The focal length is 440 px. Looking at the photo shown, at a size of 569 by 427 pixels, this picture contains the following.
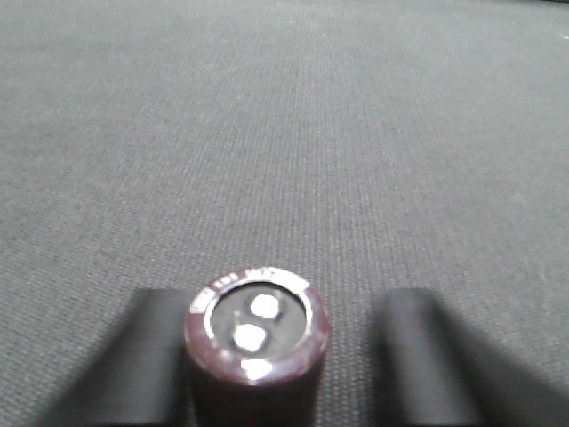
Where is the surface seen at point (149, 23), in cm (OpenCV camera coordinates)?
(-9.7, -12.9, 32.4)

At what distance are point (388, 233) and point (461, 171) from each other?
0.234ft

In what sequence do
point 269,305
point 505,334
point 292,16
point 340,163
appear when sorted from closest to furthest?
point 269,305, point 505,334, point 340,163, point 292,16

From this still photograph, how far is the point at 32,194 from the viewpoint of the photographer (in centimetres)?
16.2

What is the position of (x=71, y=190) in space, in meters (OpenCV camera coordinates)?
(-0.080, -0.003, 0.167)

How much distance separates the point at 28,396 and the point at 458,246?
0.146 meters

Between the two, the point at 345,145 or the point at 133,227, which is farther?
the point at 345,145

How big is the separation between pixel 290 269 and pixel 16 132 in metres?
0.138

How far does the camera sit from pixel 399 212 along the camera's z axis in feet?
0.597

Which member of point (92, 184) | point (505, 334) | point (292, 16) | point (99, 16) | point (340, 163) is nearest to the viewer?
point (505, 334)

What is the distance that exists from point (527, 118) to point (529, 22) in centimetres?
29.3

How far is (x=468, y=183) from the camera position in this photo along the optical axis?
0.682ft

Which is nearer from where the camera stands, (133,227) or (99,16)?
(133,227)

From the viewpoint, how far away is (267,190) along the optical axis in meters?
0.181

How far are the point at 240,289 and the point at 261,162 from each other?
0.115m

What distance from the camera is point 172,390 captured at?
74 mm

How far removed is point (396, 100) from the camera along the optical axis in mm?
273

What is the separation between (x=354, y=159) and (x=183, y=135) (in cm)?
8.2

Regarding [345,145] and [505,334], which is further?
[345,145]

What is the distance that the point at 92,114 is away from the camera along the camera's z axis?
21.3 centimetres

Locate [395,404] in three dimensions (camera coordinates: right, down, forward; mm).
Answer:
(19, 35, 76)

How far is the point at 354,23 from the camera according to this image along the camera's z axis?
1.307ft

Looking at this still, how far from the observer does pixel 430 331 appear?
88mm
